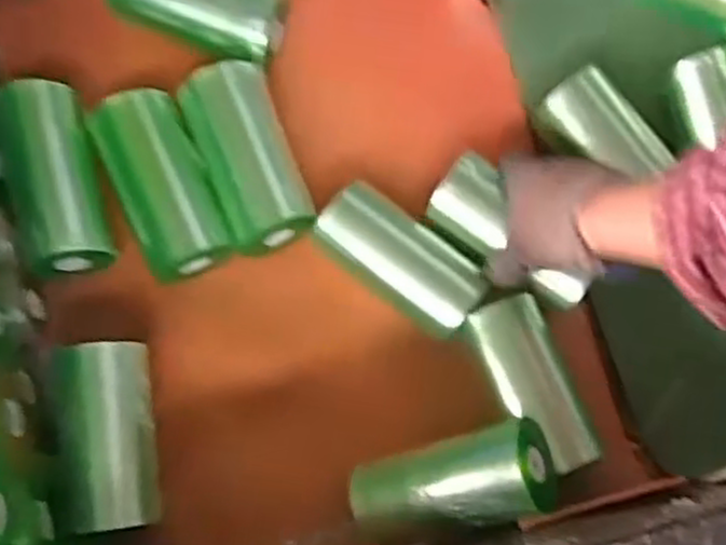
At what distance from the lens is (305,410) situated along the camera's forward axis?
1.873 feet

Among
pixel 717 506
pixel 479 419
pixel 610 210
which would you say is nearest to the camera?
pixel 717 506

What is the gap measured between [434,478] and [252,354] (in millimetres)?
165

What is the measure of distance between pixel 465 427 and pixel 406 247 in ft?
0.430

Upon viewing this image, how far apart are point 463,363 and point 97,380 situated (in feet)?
0.799

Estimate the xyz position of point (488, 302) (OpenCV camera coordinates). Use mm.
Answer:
(87, 23, 558)

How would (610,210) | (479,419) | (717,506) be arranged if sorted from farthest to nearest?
(479,419)
(610,210)
(717,506)

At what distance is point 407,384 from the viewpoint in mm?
558

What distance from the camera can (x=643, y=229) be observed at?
1.481 ft

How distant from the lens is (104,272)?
60.1 cm

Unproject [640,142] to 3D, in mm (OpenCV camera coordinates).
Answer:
(193, -87, 573)

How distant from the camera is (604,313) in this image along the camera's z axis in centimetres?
55.9

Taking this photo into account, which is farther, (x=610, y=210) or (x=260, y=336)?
(x=260, y=336)

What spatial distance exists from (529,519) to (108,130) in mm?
381

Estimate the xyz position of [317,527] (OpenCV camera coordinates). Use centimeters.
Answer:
(-3.2, 18.2, 55.7)

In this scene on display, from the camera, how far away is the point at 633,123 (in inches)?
22.71

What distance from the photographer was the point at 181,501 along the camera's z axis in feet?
1.858

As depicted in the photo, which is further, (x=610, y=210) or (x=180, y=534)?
(x=180, y=534)

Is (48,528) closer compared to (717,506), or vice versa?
(717,506)

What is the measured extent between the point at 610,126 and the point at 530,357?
0.571 feet

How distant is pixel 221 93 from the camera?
59.0 cm

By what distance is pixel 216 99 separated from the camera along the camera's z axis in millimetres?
590

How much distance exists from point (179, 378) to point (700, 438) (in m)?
0.366
